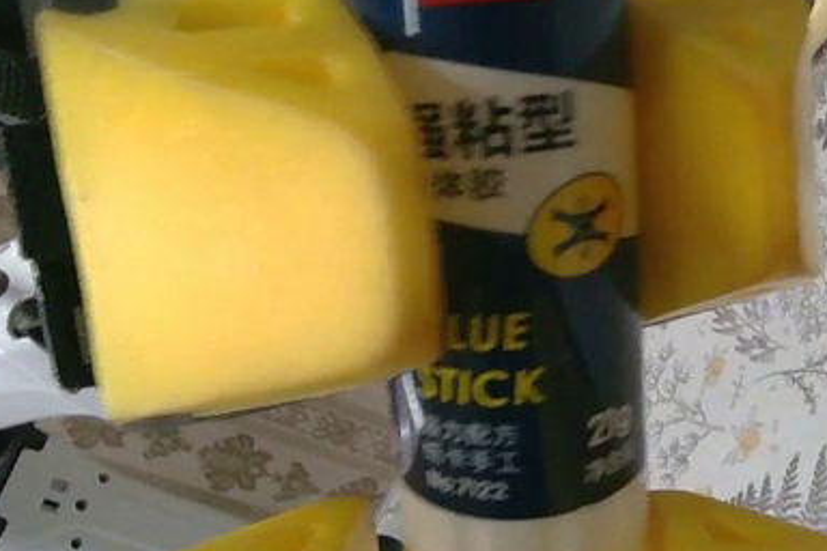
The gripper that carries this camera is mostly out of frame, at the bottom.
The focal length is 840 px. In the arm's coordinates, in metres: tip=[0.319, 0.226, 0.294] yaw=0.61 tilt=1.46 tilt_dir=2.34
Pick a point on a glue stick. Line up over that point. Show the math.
Glue stick: at (481, 130)
Where the gripper would land: below the picture
Error right in the picture ≈ 0.042 m
Error up in the picture ≈ 0.000 m
Picture right, in the arm's axes = (cos(yaw), sin(yaw)) = (cos(0.61), sin(0.61)) = (0.820, 0.573)
Picture up, in the arm's axes = (-sin(yaw), cos(yaw)) = (-0.573, 0.820)
Move = error right · picture right + error up · picture up = 0.042 · (0.820, 0.573) + 0.000 · (-0.573, 0.820) = (0.034, 0.024) m
Target = tip + move = (0.319, 0.226) + (0.034, 0.024) = (0.353, 0.250) m
Distance to move = √(0.034² + 0.024²) = 0.042 m
Lined up before moving (within 0.02 m)? 0.042 ≥ 0.02, so no
